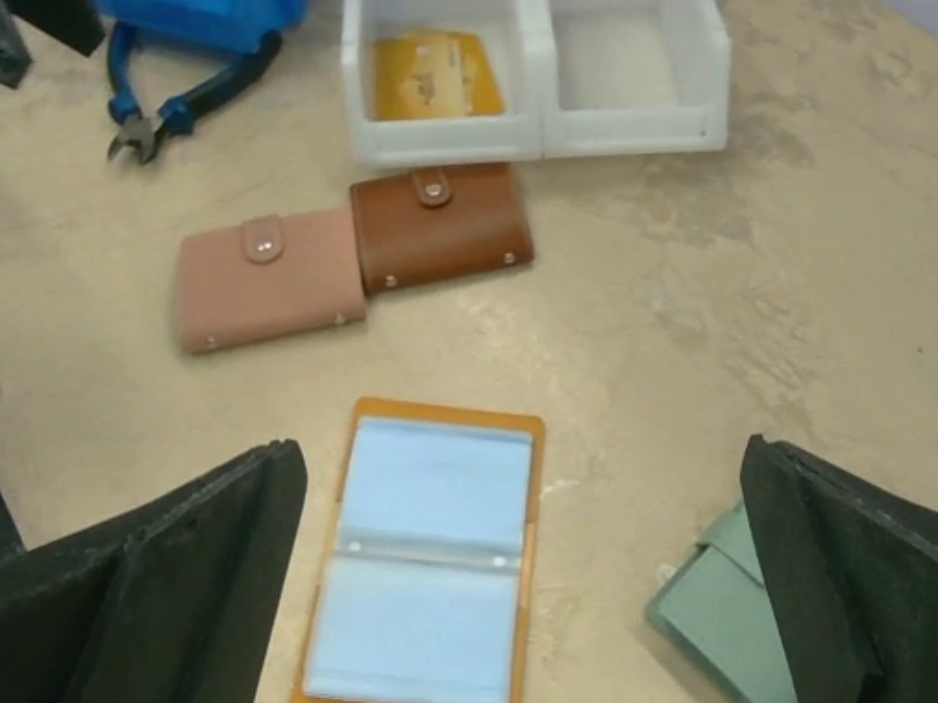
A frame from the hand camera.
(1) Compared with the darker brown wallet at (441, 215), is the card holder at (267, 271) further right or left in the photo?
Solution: left
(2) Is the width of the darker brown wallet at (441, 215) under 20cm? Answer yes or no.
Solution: yes
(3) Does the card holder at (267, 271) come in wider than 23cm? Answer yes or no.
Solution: no
